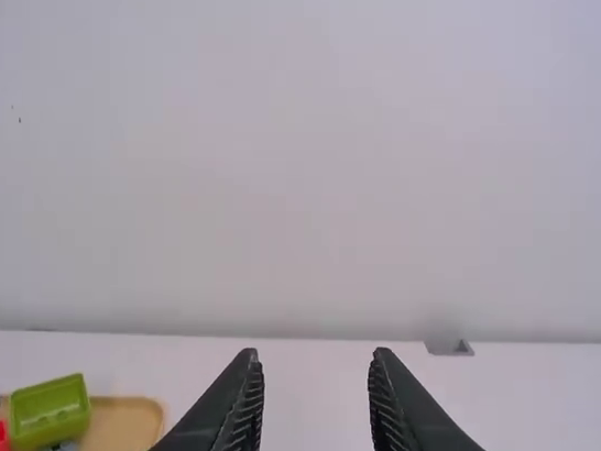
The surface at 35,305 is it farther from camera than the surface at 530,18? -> yes
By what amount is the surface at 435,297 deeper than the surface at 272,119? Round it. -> roughly 10 centimetres
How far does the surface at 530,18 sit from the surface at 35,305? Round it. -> roughly 75 centimetres
